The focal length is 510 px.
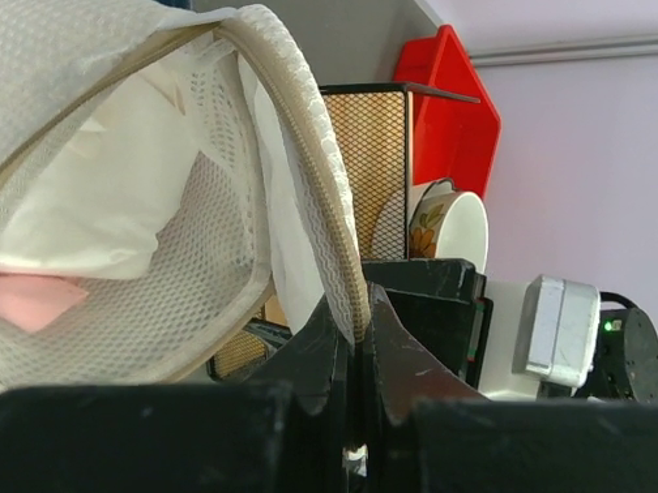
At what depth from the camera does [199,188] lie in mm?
198

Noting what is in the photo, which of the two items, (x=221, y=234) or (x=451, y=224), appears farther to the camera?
(x=451, y=224)

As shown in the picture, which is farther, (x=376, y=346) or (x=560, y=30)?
(x=560, y=30)

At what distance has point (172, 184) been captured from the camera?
0.637 feet

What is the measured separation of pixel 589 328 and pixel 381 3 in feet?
2.16

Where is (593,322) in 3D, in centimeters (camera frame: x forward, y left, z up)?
(19.9, -10.6, -3.1)

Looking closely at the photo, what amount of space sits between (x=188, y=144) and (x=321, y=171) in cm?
9.9

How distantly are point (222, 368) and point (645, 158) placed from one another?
0.75 meters

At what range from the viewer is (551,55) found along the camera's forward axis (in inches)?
36.33

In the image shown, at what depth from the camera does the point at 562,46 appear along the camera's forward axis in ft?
2.98

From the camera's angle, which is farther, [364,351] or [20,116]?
[20,116]

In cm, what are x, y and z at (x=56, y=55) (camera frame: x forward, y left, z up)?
(13.6, 7.2, 5.1)

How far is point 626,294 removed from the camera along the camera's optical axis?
32.00 inches

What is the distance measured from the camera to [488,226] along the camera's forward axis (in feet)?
3.16

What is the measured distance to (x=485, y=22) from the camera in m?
0.89

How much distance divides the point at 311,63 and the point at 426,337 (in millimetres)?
470

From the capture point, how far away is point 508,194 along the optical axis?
3.124ft

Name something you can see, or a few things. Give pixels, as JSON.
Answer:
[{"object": "bra", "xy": [21, 299]}]
